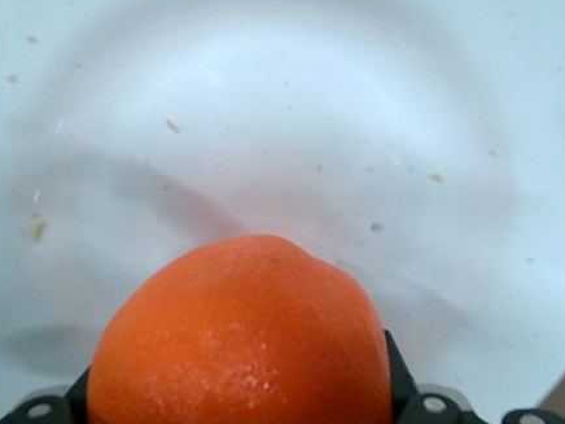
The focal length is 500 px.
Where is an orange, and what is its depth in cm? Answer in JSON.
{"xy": [245, 358], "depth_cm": 10.0}
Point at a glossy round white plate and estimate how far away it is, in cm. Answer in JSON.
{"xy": [167, 49], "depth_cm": 14.6}
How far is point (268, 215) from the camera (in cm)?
17.0
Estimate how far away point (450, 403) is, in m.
0.109
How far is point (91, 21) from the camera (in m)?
0.137
